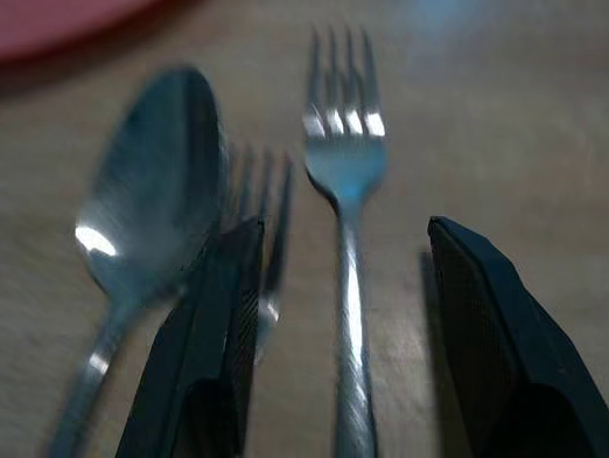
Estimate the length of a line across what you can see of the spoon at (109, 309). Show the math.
Real size ≈ 9.0 cm
Edges: (55, 432), (209, 84)
Apparent size = √((209 − 55)² + (432 − 84)²) = 381 px
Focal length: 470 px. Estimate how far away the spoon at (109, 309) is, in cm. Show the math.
Depth = focal length × real size ÷ apparent size = 470 × 9.0 ÷ 381 = 11.1 cm
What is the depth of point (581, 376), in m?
0.065
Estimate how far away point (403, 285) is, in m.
0.108
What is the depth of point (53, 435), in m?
0.092
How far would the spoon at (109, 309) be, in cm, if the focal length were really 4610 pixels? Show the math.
Depth = focal length × real size ÷ apparent size = 4610 × 9.0 ÷ 381 = 108.9 cm
